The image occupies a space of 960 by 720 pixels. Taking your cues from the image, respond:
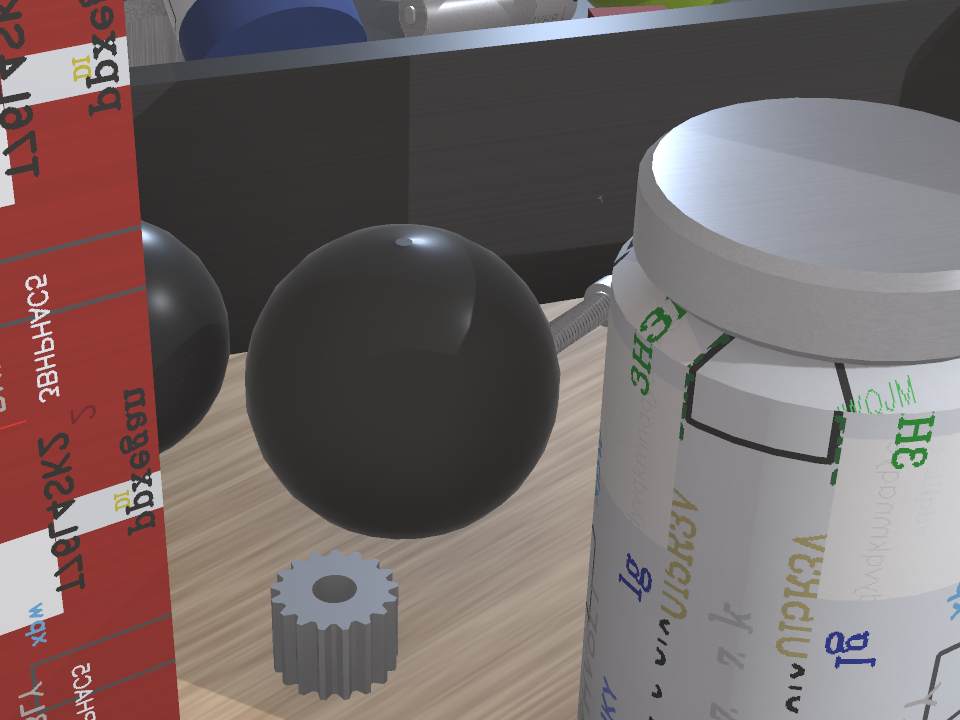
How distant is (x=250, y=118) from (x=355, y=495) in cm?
10.9

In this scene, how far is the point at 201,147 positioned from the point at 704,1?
250 millimetres

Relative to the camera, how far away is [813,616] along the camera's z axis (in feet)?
0.880

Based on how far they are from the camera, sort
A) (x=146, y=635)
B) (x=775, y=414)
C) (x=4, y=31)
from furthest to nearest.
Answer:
(x=146, y=635) → (x=775, y=414) → (x=4, y=31)

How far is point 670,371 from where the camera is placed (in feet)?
0.857

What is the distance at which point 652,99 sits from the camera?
0.452 m

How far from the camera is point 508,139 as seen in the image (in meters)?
0.443

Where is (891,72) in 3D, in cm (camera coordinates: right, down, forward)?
(11.1, -7.8, 47.5)

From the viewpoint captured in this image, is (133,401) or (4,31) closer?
(4,31)

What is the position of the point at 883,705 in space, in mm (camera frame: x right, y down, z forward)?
(64, 55, 279)

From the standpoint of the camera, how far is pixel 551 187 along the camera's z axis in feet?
1.493

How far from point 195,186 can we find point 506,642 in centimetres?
13.8

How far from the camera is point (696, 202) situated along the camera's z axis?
259 millimetres

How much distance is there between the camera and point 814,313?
245 mm

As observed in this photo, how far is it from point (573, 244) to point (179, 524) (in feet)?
0.456

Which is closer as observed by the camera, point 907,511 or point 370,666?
point 907,511

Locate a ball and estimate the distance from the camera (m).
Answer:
(402, 381), 0.341 m

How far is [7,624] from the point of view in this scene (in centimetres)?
26.3
